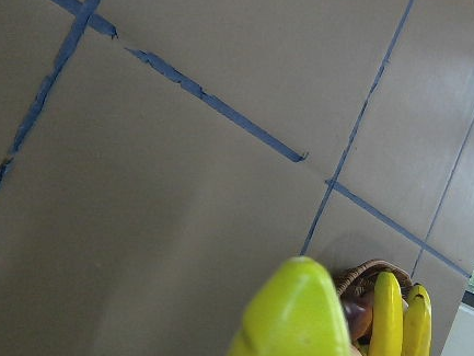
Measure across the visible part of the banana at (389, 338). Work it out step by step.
Real span ≈ 3.9 cm
Edges: (372, 335), (401, 340)
Span in the image = √((401 - 372)² + (340 - 335)²) = 29 px
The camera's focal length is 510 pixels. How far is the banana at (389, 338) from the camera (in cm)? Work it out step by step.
Depth = focal length × real span / span in the image = 510 × 3.9 / 29 = 68.6 cm
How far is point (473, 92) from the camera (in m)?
0.95
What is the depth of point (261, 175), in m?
0.53
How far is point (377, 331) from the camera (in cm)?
68.5
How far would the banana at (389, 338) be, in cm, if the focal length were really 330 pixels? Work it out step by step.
Depth = focal length × real span / span in the image = 330 × 3.9 / 29 = 44.4 cm
